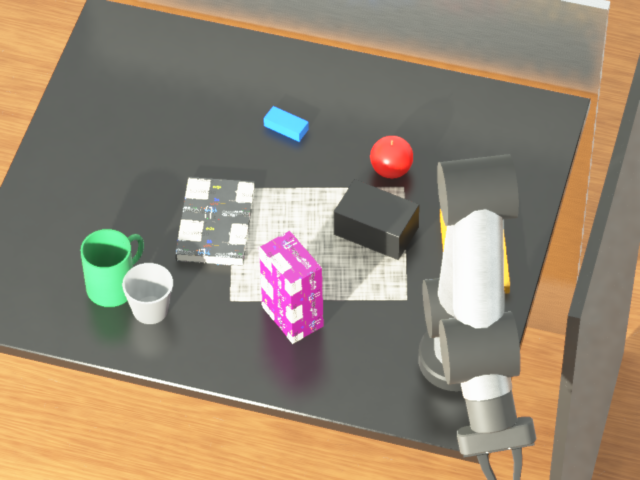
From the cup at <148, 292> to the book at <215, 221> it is 0.2m.
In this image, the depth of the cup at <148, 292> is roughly 4.4m.
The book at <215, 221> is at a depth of 4.4m.
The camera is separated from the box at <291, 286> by 4.2m.
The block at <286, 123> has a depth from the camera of 4.6m.
